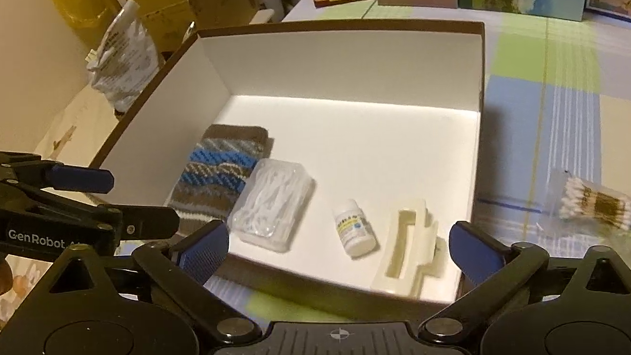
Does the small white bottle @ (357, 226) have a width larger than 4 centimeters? No.
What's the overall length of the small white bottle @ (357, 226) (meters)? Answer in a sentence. Tip to tip, the small white bottle @ (357, 226) measures about 0.05 meters.
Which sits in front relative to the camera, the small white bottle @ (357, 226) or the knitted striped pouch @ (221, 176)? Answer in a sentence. From the camera's viewpoint, the closer of the small white bottle @ (357, 226) and the knitted striped pouch @ (221, 176) is the small white bottle.
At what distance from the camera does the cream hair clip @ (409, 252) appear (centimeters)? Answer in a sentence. In camera coordinates, the cream hair clip @ (409, 252) has a depth of 28 centimeters.
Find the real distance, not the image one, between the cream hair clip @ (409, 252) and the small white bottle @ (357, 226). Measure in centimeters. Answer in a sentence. A straight line from the cream hair clip @ (409, 252) to the small white bottle @ (357, 226) would be 5 centimeters long.
